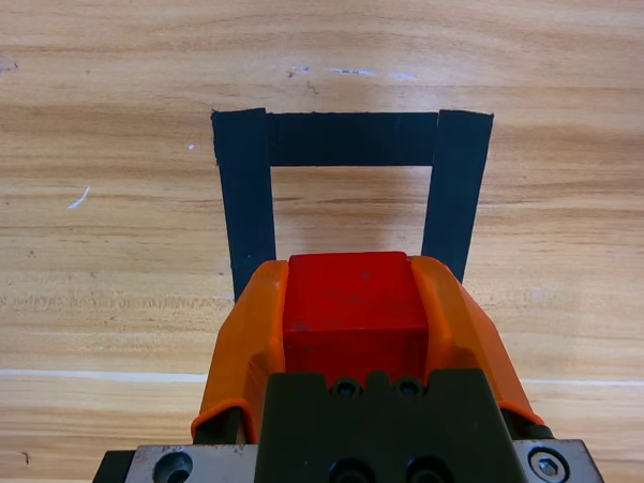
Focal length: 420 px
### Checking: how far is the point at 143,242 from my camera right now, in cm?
18.0 cm.

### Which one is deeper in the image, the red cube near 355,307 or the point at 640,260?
The point at 640,260.

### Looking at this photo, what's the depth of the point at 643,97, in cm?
14.9 cm.

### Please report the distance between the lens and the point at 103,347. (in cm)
20.8 cm.

